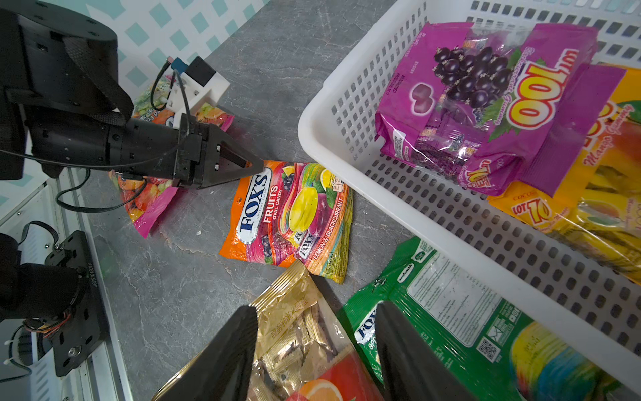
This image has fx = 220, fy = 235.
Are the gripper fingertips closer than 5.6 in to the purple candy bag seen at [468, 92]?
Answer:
No
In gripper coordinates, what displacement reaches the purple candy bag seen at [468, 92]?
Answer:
5.9 in right, 2.9 in up, 7.0 in forward
